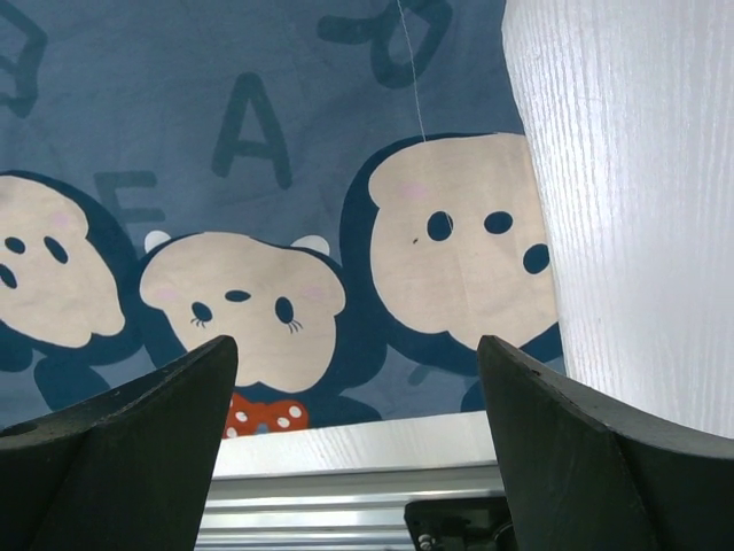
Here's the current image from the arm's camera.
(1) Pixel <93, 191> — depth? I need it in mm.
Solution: It's about 275 millimetres away.
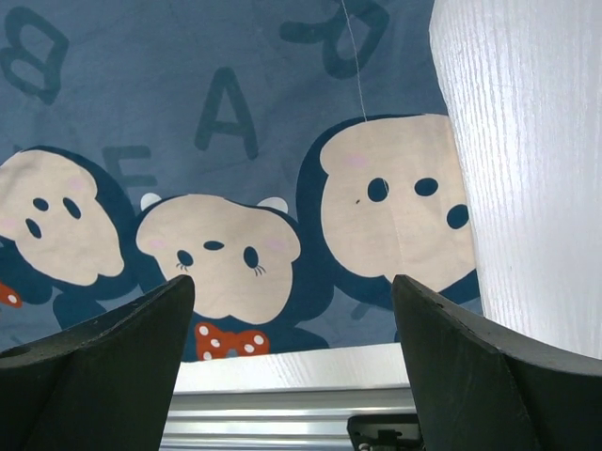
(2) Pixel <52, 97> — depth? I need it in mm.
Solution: It's about 269 millimetres away.
